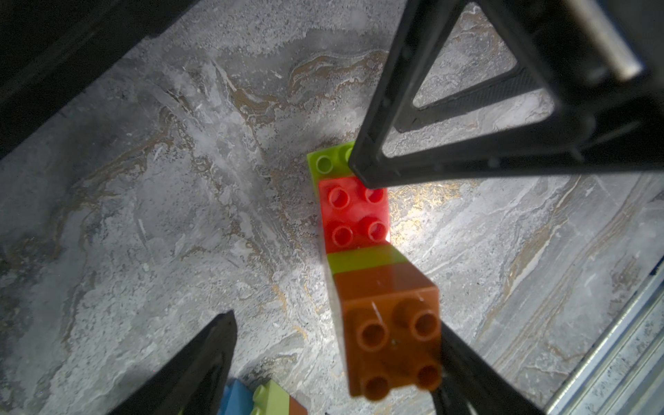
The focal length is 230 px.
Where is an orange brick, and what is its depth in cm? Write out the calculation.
Pixel: (388, 296)
Endpoints: (344, 338), (439, 324)
Span in pixels = √((439 − 344)² + (338 − 324)²) = 96 px
True span ≈ 3.0 cm
Depth = focal length × true span ÷ span in pixels = 230 × 3.0 ÷ 96 = 7.2 cm
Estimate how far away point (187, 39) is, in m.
0.15
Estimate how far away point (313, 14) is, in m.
0.15
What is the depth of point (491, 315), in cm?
18.7
